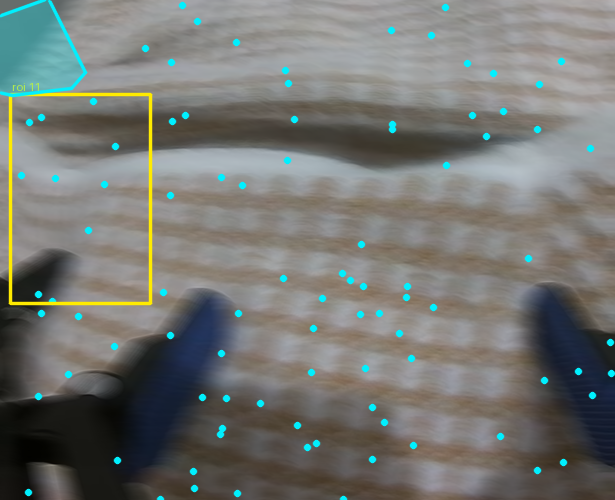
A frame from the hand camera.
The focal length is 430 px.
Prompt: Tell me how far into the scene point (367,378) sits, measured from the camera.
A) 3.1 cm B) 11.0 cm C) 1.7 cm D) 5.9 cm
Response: B

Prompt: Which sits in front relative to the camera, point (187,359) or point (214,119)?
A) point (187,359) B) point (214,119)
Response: A

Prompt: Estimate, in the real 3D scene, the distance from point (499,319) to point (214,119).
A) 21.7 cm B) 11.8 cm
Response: B

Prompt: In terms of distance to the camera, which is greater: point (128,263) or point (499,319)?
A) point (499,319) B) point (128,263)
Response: B

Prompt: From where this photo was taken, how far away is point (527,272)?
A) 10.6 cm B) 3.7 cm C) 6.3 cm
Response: A

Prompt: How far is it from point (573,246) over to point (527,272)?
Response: 1.5 cm

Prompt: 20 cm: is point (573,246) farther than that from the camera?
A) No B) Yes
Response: A

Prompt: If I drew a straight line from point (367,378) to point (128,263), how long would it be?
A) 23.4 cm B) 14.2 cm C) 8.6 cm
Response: C

